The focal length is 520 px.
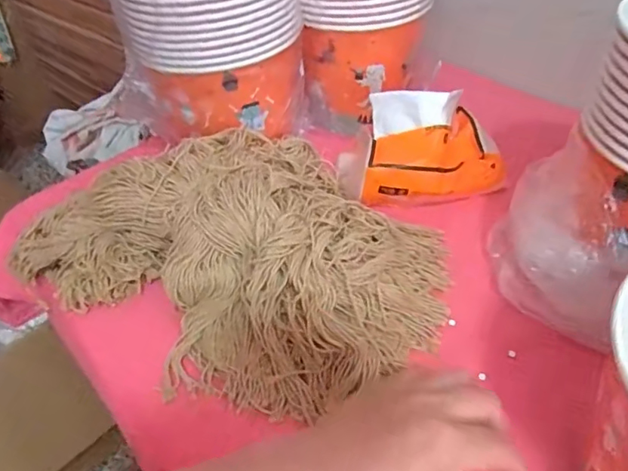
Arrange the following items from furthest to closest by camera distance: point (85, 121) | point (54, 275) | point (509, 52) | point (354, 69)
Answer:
point (85, 121) → point (509, 52) → point (354, 69) → point (54, 275)

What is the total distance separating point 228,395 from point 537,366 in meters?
0.224

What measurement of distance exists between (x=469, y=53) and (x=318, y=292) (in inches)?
21.92

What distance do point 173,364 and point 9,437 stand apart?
0.643 meters

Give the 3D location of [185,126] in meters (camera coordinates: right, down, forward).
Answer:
(-0.130, -0.110, 0.521)

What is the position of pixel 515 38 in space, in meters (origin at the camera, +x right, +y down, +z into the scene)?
(0.291, -0.284, 0.750)

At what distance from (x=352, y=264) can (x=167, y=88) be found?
251 millimetres

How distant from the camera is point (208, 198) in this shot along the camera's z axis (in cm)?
40.5

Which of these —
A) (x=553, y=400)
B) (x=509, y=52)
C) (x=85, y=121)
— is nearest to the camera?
(x=553, y=400)

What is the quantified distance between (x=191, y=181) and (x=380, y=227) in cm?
16.5

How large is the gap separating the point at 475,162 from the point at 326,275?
20.8 cm

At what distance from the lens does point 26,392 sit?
842 millimetres

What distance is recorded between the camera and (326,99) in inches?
23.54

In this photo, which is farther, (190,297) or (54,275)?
(54,275)

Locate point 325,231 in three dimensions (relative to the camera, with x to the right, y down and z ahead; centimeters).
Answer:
(0.9, -0.3, 40.2)

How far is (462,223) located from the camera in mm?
483

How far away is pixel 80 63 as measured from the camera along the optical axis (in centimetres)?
192.1

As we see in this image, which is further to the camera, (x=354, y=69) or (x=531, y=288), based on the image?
(x=354, y=69)

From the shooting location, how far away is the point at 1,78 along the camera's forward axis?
5.659 feet

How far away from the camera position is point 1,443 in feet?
2.736

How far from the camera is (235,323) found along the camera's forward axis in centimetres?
39.4

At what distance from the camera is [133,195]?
42.5 cm

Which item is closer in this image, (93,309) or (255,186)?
(255,186)
